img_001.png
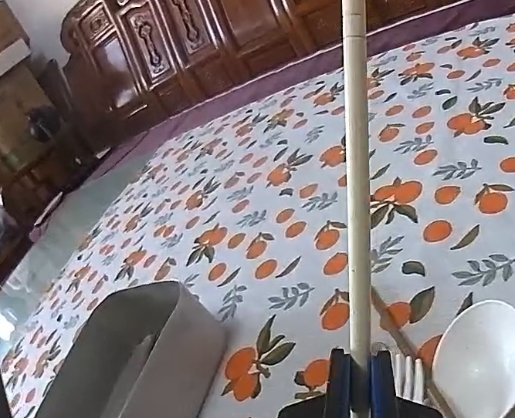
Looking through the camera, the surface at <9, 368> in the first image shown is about 58.5 centimetres away.
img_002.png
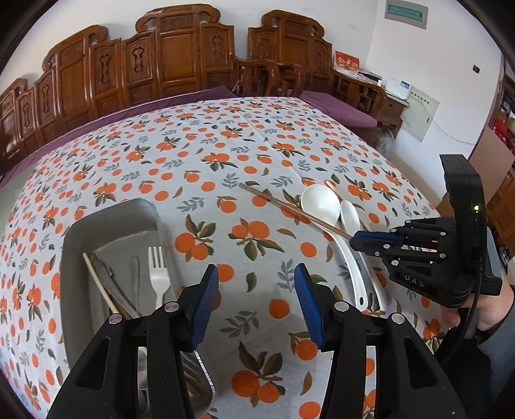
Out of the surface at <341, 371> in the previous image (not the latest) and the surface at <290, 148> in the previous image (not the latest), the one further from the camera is the surface at <290, 148> in the previous image (not the latest).
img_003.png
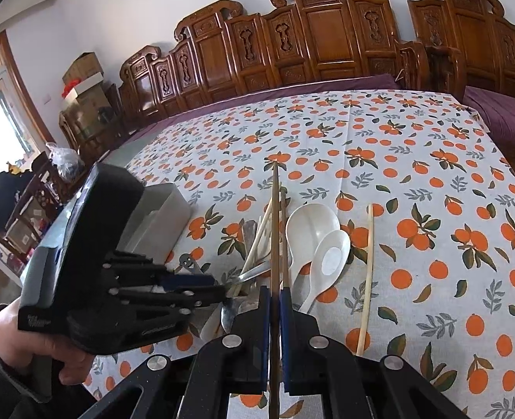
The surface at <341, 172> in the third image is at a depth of 32.5 centimetres.
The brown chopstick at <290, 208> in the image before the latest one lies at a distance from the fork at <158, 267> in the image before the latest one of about 18.3 centimetres.
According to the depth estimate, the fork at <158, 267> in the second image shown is 18.9 centimetres from the camera.
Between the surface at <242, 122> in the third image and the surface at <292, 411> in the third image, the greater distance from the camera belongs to the surface at <242, 122> in the third image.
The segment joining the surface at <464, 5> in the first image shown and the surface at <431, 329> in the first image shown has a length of 103.0 centimetres.
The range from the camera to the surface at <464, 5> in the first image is 100.5 centimetres.
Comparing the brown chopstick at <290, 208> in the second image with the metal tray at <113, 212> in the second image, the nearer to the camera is the metal tray.
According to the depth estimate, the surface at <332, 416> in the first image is 9.0 centimetres from the camera.
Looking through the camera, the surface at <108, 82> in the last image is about 174.0 centimetres away.
